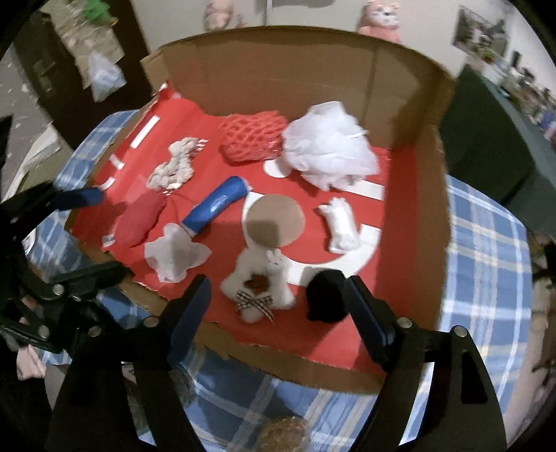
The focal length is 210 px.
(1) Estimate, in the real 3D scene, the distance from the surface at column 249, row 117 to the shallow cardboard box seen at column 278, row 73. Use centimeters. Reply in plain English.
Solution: 7.2 centimetres or so.
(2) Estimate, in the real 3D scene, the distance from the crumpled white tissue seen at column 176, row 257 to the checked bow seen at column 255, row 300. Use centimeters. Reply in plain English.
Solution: 8.3 centimetres or so.
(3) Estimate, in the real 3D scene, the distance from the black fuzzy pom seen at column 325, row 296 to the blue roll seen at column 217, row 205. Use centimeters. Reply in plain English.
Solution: 12.7 centimetres or so.
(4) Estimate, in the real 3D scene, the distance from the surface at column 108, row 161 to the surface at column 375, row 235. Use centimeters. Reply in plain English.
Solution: 32.6 centimetres or so.
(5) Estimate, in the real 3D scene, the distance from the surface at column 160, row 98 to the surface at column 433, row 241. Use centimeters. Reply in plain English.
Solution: 36.8 centimetres or so.
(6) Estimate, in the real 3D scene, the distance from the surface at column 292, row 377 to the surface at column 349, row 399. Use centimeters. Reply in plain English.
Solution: 7.4 centimetres or so.
